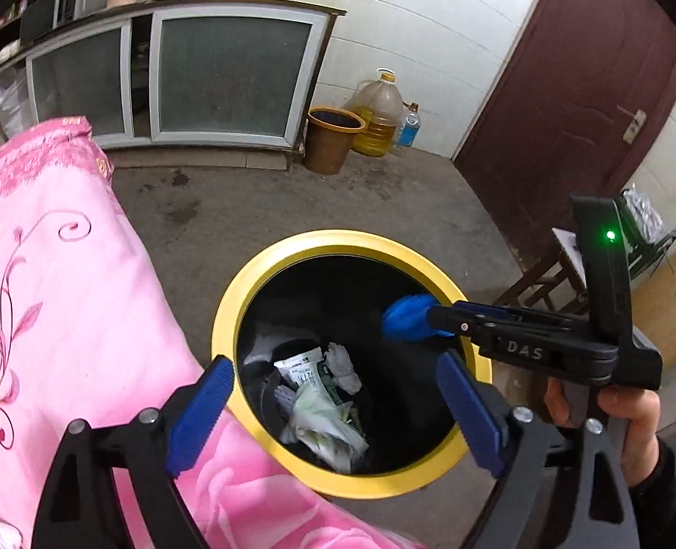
distance camera the surface at (335, 199)
1. 118.0 cm 2. 67.7 cm
1
In terms of depth, which comes first from the camera: the surface at (398, 221) or the surface at (413, 390)?
1. the surface at (398, 221) 2. the surface at (413, 390)
2
Find out if the surface at (349, 310) is farther than 82 cm from the camera
1. No 2. Yes
1
